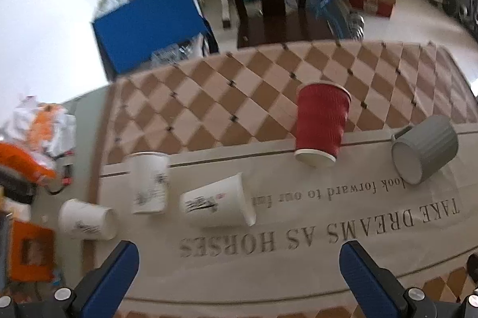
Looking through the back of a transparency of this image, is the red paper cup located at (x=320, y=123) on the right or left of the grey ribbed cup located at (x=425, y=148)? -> right
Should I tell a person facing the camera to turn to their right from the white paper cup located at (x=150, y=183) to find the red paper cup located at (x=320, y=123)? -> no
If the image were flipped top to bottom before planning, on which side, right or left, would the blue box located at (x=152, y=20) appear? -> left
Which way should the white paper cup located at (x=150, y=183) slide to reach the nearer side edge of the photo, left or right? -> left
